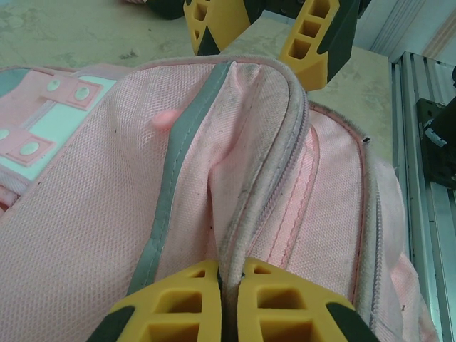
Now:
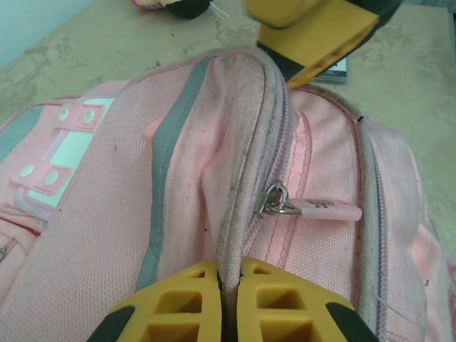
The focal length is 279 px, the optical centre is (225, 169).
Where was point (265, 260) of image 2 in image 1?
moved
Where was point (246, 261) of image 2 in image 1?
moved
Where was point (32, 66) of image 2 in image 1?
out of view
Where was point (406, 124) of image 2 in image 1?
hidden
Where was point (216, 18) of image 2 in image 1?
hidden
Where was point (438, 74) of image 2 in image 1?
[379, 106]
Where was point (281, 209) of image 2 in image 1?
moved
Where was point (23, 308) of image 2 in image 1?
out of view
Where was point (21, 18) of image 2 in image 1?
out of view
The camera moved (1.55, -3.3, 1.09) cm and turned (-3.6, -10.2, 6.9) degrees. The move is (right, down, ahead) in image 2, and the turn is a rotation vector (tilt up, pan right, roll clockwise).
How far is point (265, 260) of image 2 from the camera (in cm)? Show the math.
Same point in image 1: it moved, so can't triangulate
Estimated depth ≈ 9.5 cm
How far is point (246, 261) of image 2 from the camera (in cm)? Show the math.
Same point in image 1: it moved, so can't triangulate
Estimated depth ≈ 8.6 cm
